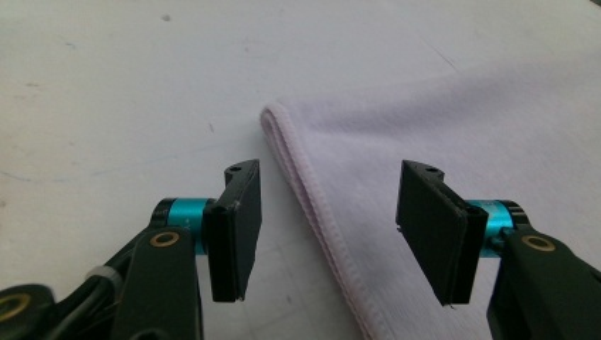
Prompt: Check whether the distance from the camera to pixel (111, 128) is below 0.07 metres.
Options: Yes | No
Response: No

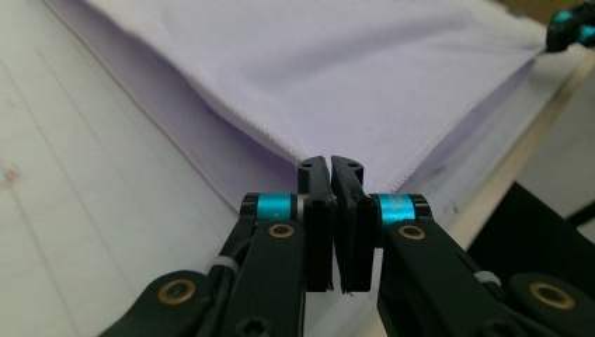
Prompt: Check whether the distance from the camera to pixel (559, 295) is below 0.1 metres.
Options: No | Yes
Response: Yes

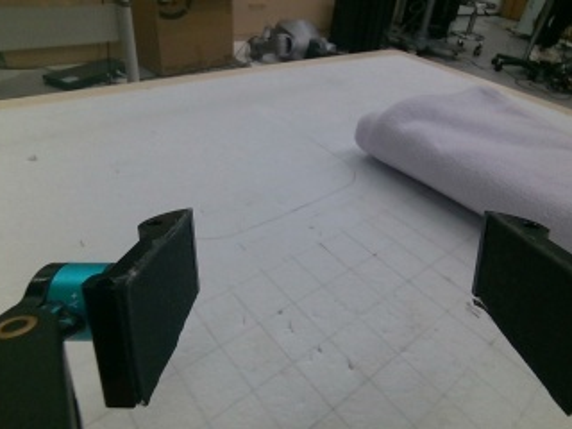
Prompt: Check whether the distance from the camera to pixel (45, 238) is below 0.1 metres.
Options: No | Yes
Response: No

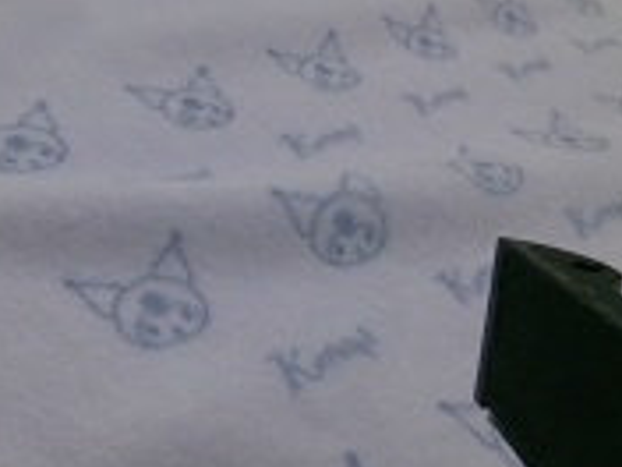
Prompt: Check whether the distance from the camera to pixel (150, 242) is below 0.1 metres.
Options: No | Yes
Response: No

